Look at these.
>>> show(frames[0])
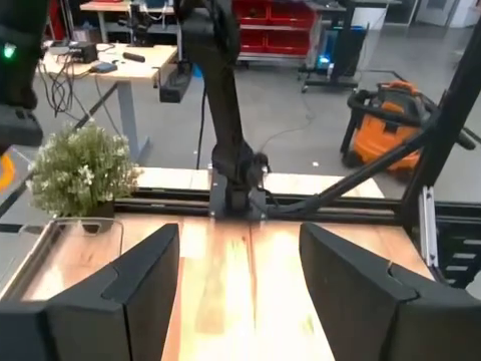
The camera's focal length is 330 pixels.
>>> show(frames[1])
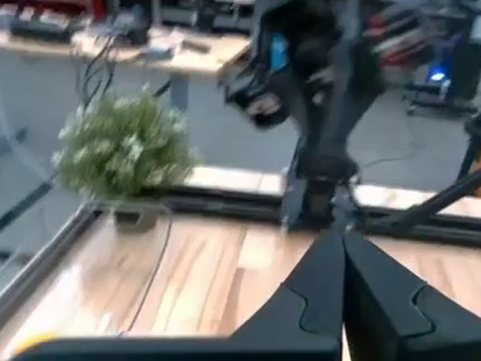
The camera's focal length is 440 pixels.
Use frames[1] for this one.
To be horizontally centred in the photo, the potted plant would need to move right.
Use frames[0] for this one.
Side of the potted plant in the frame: left.
